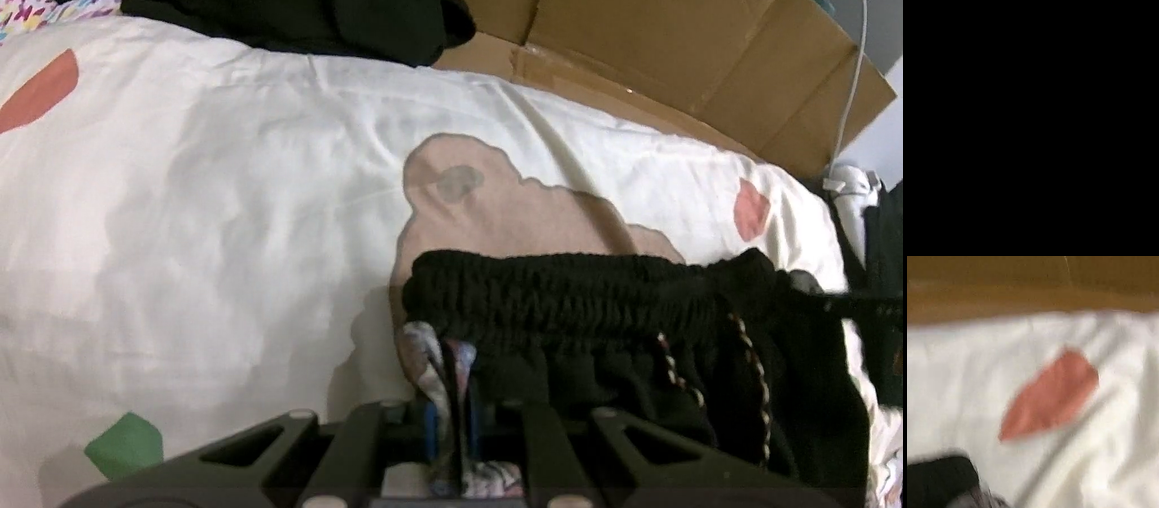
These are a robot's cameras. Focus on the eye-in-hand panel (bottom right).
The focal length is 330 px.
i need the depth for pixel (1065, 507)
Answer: The depth is 174 mm.
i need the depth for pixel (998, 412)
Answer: The depth is 223 mm.
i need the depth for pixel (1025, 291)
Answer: The depth is 334 mm.
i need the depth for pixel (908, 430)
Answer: The depth is 228 mm.
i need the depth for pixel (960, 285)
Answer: The depth is 368 mm.
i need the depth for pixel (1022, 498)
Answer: The depth is 181 mm.
